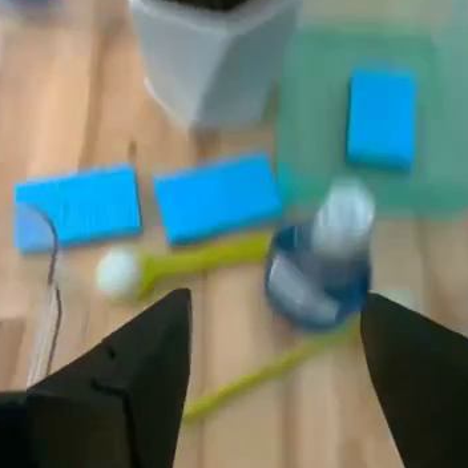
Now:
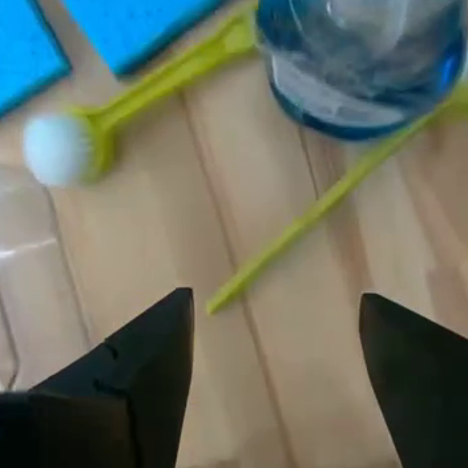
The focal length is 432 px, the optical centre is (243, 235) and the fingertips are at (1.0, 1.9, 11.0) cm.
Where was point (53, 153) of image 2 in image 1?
[115, 275]
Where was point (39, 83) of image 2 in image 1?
[120, 232]
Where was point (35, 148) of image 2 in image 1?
[104, 268]
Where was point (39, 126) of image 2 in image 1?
[111, 257]
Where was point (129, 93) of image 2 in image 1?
[175, 257]
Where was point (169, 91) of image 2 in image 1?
[202, 263]
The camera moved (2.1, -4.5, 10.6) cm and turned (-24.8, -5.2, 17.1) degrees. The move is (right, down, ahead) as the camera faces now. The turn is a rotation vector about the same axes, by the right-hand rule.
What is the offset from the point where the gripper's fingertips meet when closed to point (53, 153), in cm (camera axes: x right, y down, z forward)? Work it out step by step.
Match in image 1: (115, 275)
Lens distortion: small
Corrected for the turn = (115, 275) rotated by (24.8, 5.2, -17.1) degrees = (142, 118)
Disparity in x = 142 - 53 = 89 px
Pixels from centre = 142 - 243 = -101 px
Depth = (focal length × move right - pixels from centre × move ahead) / disparity = (432 × 2.1 - (-101) × 10.6) / 89 = (907.2 - (-1070.6)) / 89 = 1977.8 / 89 = 22.2 cm
Right of the camera = (x - centre x) × depth / focal length = (53 - 243) × 22.2 / 432 = -9.8 cm
Down from the camera = (y - centre y) × depth / focal length = (153 - 235) × 22.2 / 432 = -4.2 cm
Offset = (right, down, depth) - fingertips = (-9.8, -4.2, 22.2) - (1.0, 1.9, 11.0) = (-10.8, -6.1, 11.2) cm
Between the fingers? no
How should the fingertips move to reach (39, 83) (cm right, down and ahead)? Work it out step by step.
Match in image 1: (120, 232)
Lens distortion: small
Corrected for the turn = (120, 232) rotated by (24.8, 5.2, -17.1) degrees = (129, 72)
Disparity in x = 129 - 39 = 90 px
Pixels from centre = 129 - 243 = -114 px
Depth = (focal length × move right - pixels from centre × move ahead) / disparity = (432 × 2.1 - (-114) × 10.6) / 90 = (907.2 - (-1208.4)) / 90 = 2115.6 / 90 = 23.5 cm
Right of the camera = (x - centre x) × depth / focal length = (39 - 243) × 23.5 / 432 = -11.1 cm
Down from the camera = (y - centre y) × depth / focal length = (83 - 235) × 23.5 / 432 = -8.3 cm
Offset = (right, down, depth) - fingertips = (-11.1, -8.3, 23.5) - (1.0, 1.9, 11.0) = (-12.1, -10.2, 12.5) cm
Between the fingers? no
